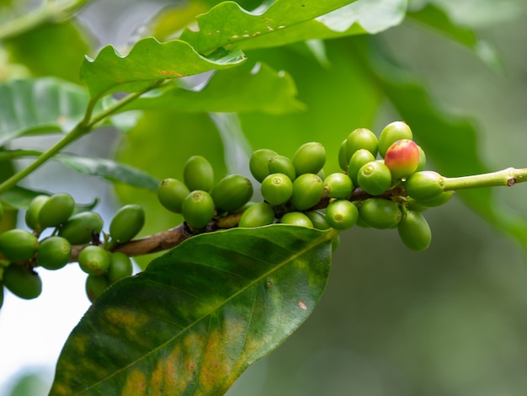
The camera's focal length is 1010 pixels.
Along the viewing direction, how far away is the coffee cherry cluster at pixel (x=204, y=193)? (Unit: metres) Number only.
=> 0.331
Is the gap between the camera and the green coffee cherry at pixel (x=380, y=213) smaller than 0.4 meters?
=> yes
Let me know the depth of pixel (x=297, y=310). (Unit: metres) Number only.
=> 0.317
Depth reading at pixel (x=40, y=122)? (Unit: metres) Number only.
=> 0.451
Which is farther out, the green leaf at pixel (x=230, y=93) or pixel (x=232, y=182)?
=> green leaf at pixel (x=230, y=93)
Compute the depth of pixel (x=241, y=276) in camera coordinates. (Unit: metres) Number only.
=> 0.323
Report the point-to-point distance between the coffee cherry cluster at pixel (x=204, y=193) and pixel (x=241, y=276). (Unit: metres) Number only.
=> 0.031
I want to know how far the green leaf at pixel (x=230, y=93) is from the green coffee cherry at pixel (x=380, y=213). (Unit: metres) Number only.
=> 0.102
